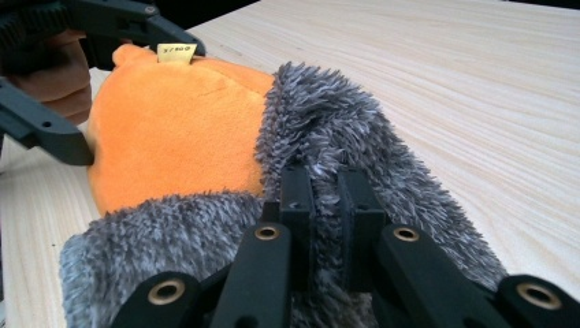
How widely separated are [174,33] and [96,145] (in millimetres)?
75

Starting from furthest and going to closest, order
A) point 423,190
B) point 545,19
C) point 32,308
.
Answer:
point 545,19
point 32,308
point 423,190

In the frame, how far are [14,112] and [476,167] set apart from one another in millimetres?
256

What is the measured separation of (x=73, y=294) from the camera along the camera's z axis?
0.243ft

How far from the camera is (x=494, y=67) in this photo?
11.41 inches

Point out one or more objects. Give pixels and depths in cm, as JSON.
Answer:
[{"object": "shaggy grey fur", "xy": [356, 137], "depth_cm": 9.6}]

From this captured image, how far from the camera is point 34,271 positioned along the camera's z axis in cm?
19.6

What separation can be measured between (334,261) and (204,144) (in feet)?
0.231

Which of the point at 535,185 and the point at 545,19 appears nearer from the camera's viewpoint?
the point at 535,185

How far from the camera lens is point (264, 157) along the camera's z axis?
99 millimetres

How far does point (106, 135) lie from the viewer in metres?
0.149

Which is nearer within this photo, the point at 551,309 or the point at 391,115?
the point at 551,309

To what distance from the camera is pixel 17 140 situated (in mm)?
124

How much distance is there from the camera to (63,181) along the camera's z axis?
0.260 metres

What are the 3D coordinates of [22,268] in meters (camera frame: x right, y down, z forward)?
(-0.180, 0.071, 0.199)

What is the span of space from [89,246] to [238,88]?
7.6 centimetres

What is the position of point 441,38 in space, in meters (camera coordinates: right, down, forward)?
(0.178, -0.147, 0.347)

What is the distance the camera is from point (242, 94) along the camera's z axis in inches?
4.78
